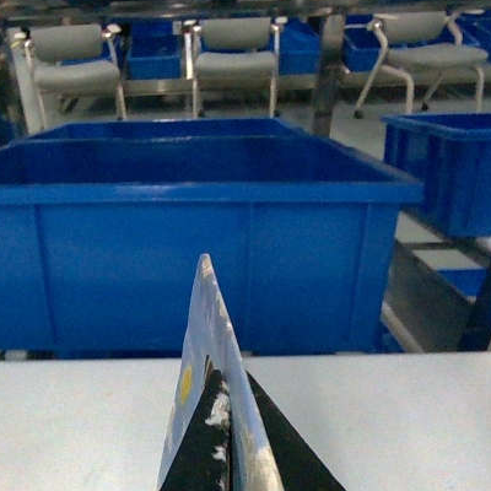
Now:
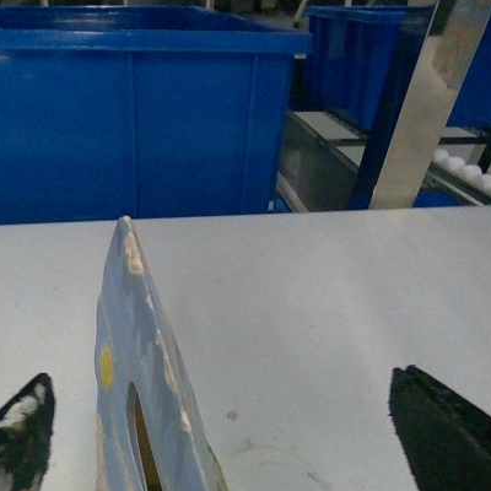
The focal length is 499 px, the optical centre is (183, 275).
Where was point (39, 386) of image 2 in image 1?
on the gripper
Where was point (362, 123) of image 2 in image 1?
[449, 229]
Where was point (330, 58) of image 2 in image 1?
[411, 166]
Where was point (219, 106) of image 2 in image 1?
[332, 245]
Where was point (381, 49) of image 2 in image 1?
[468, 163]
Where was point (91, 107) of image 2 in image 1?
[212, 246]
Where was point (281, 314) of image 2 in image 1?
[416, 471]
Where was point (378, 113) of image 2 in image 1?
out of view
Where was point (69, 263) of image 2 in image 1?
hidden
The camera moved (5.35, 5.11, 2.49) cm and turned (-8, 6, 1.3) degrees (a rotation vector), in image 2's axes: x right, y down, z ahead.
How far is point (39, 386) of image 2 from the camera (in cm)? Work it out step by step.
Match in image 1: it moves with the camera, so can't triangulate
Depth by eye ≈ 9.2 cm
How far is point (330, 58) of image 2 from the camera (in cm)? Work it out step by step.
Match in image 1: (411, 166)
Lens distortion: small
With the camera's turn undone = (411, 166) rotated by (8, -6, -1.3) degrees = (355, 92)
Shift in y = 92 - 58 = 34 px
Pixels from centre = 92 - 275 = -183 px
Depth = (focal length × move down - pixels from centre × move ahead) / shift = (499 × 5.11 - (-183) × 2.49) / 34 = (2549.89 - (-455.67)) / 34 = 3005.56 / 34 = 88.4 cm
